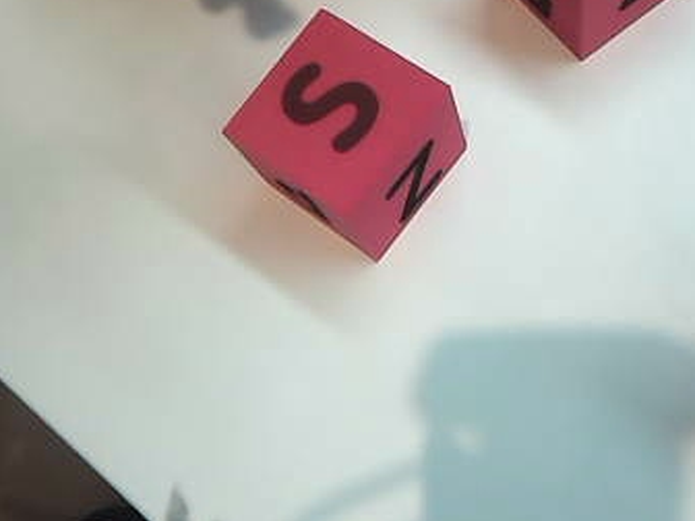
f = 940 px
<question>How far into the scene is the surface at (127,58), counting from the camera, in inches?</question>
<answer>14.2 inches</answer>
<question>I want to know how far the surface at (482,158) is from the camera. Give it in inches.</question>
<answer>12.5 inches</answer>
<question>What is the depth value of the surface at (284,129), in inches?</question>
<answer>11.1 inches</answer>
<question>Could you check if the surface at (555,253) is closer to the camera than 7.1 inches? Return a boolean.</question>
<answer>false</answer>
